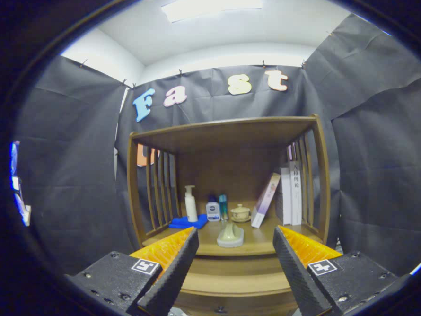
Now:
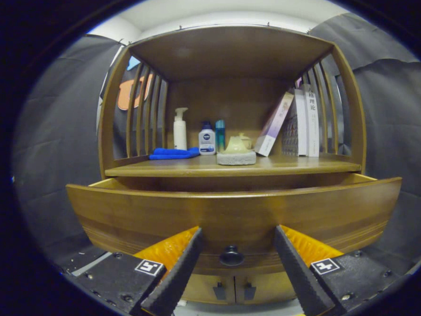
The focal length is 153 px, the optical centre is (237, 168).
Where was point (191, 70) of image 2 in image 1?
[193, 148]
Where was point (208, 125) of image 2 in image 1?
[213, 199]
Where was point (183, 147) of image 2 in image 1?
[194, 217]
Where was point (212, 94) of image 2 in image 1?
[214, 167]
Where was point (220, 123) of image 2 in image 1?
[223, 197]
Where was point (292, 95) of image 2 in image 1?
[279, 175]
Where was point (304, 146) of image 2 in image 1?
[289, 217]
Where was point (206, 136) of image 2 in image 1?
[212, 208]
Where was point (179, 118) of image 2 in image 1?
[188, 194]
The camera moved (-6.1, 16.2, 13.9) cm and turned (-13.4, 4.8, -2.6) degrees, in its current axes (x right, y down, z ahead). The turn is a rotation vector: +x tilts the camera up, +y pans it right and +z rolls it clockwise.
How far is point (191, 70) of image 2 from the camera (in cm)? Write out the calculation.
In image 1: (193, 148)
Lens distortion: too large to triangulate
Depth by eye ≈ 42.2 cm
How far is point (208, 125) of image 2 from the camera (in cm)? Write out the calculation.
In image 1: (213, 199)
Lens distortion: too large to triangulate
Depth by eye ≈ 51.7 cm
